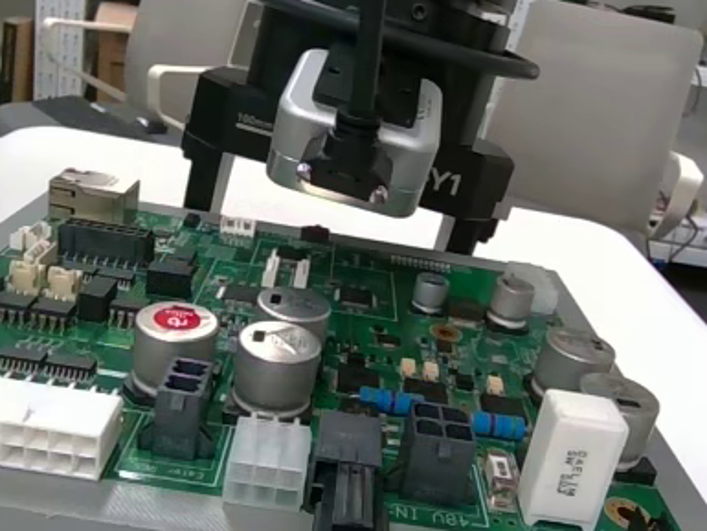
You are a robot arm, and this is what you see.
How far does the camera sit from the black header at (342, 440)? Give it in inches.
5
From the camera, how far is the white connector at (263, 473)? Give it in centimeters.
13
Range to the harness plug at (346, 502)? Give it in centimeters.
12
